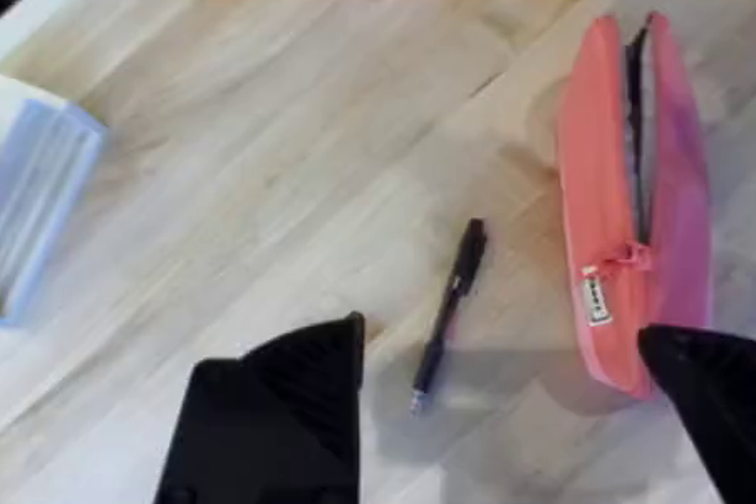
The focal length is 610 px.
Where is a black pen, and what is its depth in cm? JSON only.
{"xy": [450, 315], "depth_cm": 42.4}
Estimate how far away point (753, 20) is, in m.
0.434
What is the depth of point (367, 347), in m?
0.436
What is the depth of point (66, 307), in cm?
48.4
